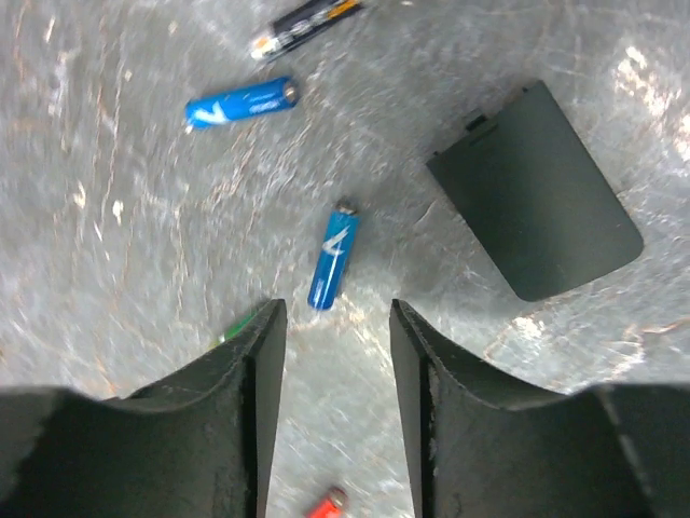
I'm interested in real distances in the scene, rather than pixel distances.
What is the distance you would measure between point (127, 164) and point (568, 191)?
0.17 meters

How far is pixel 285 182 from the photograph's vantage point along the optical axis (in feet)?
0.52

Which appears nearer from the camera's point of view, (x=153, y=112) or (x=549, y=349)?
(x=549, y=349)

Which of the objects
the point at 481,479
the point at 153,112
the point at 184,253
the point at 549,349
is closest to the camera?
the point at 481,479

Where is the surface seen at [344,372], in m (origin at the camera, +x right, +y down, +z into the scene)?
(0.001, 0.049, 0.184)

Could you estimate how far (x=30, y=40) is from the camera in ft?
0.58

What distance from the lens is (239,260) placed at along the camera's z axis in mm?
181

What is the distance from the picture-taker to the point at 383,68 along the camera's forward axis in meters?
0.13

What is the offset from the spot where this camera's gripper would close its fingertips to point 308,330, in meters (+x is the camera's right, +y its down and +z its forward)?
(-0.013, 0.012, 0.033)

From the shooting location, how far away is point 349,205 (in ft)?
0.49

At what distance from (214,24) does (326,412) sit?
16.7 cm

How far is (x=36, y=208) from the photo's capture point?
0.735ft

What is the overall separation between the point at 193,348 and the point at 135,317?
0.04 metres

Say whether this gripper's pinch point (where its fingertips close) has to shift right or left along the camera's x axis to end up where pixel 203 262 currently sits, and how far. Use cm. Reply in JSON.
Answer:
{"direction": "left", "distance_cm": 6.1}

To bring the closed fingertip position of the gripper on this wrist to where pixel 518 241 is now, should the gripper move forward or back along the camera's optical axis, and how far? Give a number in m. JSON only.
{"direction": "back", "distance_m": 0.022}

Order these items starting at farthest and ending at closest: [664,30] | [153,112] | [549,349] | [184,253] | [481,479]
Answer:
[184,253] → [153,112] → [549,349] → [664,30] → [481,479]

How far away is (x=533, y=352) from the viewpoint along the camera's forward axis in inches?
5.74

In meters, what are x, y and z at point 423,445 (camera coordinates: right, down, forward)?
(0.018, 0.042, 0.096)

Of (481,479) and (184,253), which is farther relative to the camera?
(184,253)

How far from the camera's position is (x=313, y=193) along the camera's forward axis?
154 millimetres

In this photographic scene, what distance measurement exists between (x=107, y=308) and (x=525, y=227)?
0.22 meters

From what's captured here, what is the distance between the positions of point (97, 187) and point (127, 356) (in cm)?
10.5

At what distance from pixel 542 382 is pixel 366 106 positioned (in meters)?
0.11

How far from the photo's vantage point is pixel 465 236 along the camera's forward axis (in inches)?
5.46

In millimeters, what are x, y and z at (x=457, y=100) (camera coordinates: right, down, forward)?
(34, -46, 123)

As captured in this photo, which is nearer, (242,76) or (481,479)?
(481,479)

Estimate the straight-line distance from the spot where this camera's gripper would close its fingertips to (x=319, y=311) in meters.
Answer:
0.03
